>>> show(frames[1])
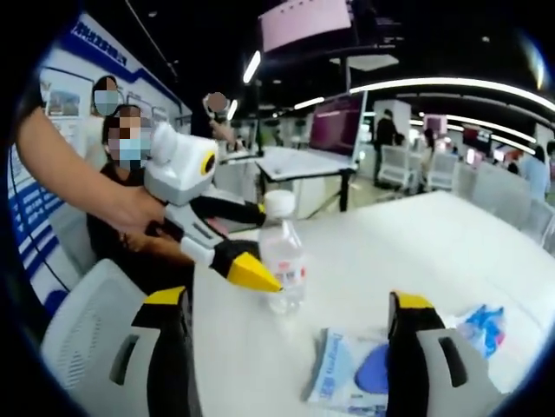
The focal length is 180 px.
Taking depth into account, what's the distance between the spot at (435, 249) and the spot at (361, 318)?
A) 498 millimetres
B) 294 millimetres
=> B
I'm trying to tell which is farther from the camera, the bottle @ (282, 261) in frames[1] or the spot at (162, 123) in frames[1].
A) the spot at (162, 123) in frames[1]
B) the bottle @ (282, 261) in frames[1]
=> B
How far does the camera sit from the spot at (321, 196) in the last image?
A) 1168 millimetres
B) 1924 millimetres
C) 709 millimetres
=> B
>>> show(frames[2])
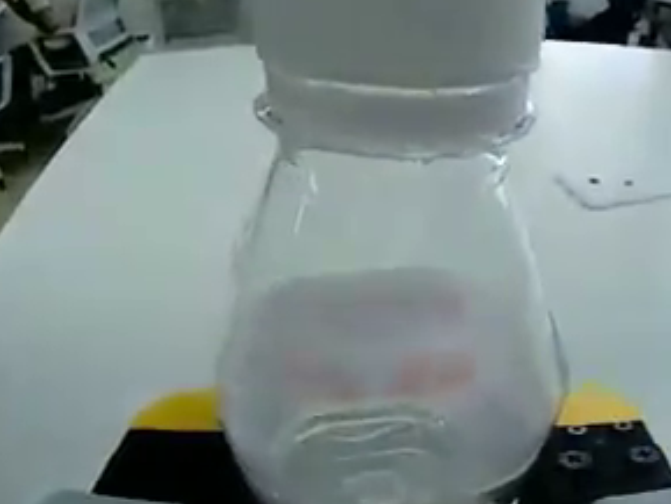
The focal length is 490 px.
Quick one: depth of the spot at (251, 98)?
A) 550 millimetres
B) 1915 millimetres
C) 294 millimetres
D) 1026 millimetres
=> A
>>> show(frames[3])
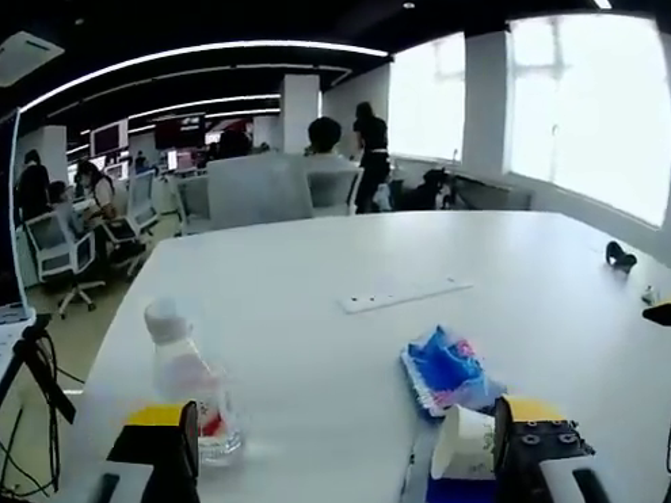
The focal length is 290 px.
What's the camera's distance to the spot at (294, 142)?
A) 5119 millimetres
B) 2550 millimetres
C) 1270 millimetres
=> A
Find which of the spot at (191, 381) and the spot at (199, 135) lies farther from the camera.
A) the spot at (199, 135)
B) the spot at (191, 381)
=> A
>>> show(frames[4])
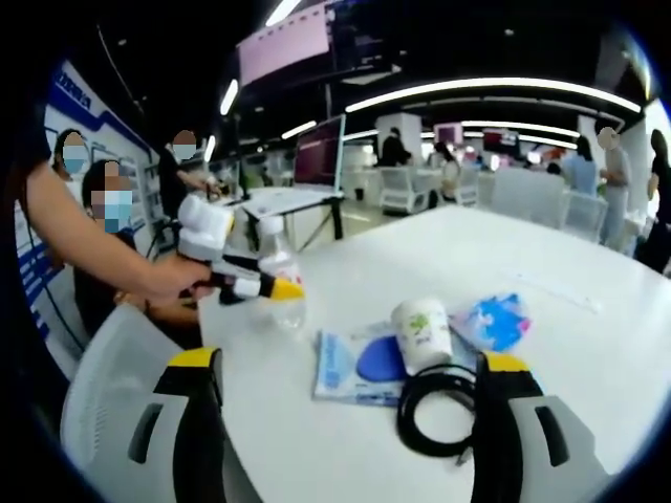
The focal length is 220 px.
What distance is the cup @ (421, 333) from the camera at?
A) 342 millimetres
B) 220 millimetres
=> B
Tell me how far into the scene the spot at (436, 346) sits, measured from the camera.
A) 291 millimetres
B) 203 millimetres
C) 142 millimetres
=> B
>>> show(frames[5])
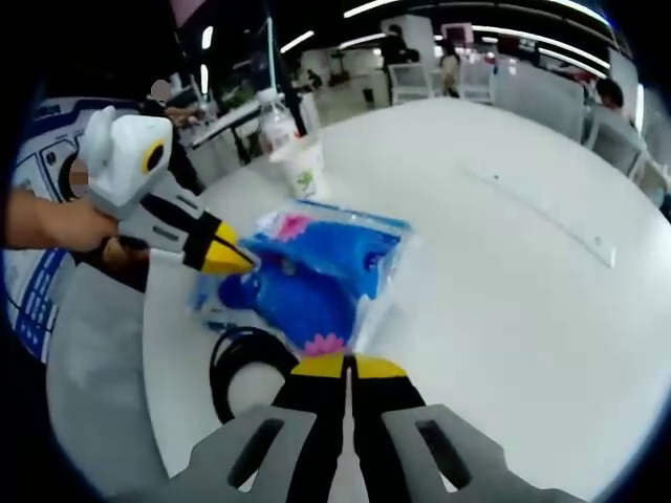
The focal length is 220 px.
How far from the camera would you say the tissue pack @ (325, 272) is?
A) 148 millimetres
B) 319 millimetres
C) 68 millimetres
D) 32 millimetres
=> A
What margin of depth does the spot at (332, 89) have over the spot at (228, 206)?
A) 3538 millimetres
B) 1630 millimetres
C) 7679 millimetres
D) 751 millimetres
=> A
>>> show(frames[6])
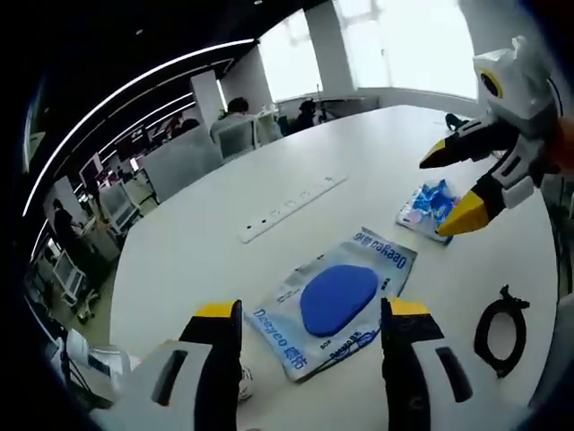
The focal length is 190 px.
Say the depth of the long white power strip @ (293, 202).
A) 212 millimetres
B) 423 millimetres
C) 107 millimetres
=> B
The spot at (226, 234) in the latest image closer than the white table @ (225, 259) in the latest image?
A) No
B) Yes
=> A
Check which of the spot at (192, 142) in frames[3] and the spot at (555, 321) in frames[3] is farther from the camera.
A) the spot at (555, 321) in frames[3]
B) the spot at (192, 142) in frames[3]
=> B
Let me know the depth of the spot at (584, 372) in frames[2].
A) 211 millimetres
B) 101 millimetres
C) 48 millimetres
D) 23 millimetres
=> A
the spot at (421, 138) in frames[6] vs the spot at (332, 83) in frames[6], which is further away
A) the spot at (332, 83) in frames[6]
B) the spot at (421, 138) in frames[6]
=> A
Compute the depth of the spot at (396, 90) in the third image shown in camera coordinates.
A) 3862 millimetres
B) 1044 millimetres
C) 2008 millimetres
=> A
